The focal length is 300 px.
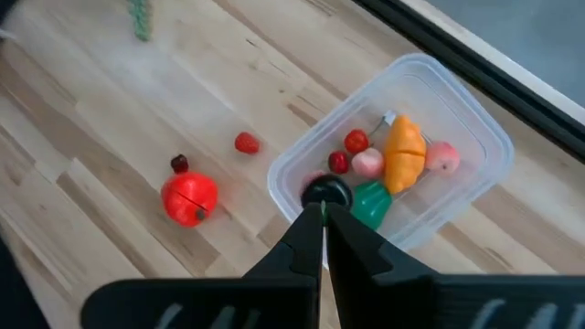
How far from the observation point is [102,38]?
1.280 ft

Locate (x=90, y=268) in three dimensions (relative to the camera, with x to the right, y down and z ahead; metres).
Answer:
(-0.264, 0.131, 0.372)

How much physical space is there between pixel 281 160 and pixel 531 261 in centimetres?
27.0

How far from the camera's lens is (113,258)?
367 millimetres

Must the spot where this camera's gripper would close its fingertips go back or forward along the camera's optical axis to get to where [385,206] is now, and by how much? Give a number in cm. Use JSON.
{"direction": "forward", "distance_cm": 17.9}

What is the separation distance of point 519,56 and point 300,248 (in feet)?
1.15

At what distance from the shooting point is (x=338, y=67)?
337 mm

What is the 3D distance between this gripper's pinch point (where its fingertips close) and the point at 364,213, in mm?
181

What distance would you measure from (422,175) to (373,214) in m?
0.08

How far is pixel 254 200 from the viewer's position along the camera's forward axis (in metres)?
0.34

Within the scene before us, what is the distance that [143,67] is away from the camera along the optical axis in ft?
1.24

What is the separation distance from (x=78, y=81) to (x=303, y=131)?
0.31m

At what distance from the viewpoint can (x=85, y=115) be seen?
0.39 metres

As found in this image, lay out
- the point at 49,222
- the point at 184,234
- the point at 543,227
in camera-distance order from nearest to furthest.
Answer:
the point at 543,227, the point at 184,234, the point at 49,222

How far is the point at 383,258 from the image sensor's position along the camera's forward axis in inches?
2.56

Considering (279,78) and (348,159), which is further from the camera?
(279,78)

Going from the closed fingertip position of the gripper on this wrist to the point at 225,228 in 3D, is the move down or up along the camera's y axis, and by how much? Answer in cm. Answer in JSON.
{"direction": "down", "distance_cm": 5.5}

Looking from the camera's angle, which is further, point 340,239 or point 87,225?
point 87,225

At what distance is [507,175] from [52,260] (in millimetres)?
552

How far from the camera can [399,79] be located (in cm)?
32.0

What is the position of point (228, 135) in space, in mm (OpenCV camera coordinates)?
(-84, -35, 353)

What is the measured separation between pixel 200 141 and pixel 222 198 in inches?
2.95

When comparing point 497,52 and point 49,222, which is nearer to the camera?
point 497,52

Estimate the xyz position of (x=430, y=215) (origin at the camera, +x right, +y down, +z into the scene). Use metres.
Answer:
(0.138, 0.052, 0.309)

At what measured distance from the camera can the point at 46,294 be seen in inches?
14.94

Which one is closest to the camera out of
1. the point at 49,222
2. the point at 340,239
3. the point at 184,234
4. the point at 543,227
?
the point at 340,239

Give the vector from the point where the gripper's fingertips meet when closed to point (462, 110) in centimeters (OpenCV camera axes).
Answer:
(12.2, -6.3, 13.0)
